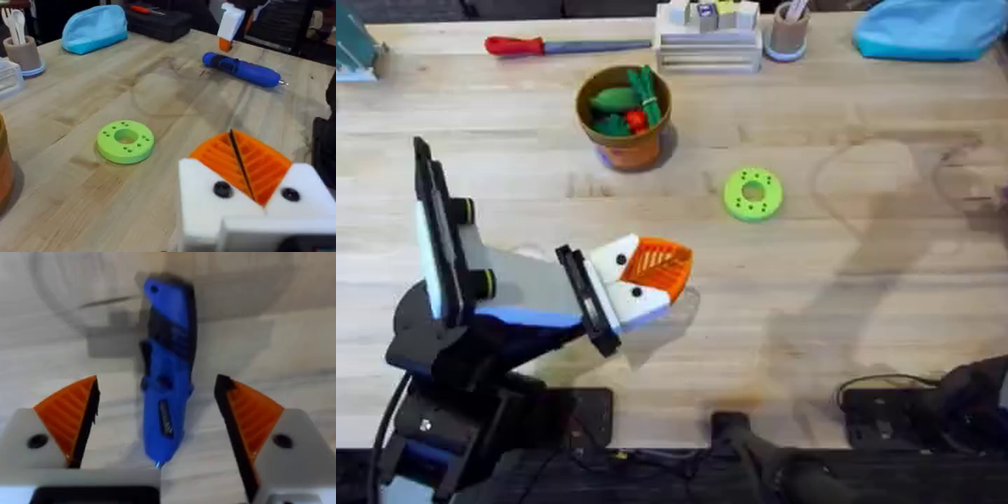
1. The spot at pixel (314, 362) — depth?
[1] 0.306 m [2] 0.160 m
1
2. Tell me: the spot at pixel (44, 289) or the spot at pixel (194, 385), which is nearer the camera?
[1] the spot at pixel (194, 385) [2] the spot at pixel (44, 289)
2
3. depth of the spot at pixel (210, 298)
[1] 0.251 m [2] 0.121 m [3] 0.174 m
1
4. Which is further into the scene, the screwdriver at (166, 371) or the spot at pixel (112, 426)?
[1] the screwdriver at (166, 371) [2] the spot at pixel (112, 426)
2
5. what is distance of the spot at pixel (246, 269) to the camera
[1] 0.242 m [2] 0.131 m [3] 0.445 m
1
6. The spot at pixel (112, 426) is how far from the screwdriver at (166, 371)?
[1] 0.120 m [2] 0.034 m [3] 0.079 m [4] 0.052 m
1
7. What distance is the spot at pixel (297, 459) from the camera at?
[1] 0.118 m [2] 0.221 m [3] 0.033 m [4] 0.063 m
1
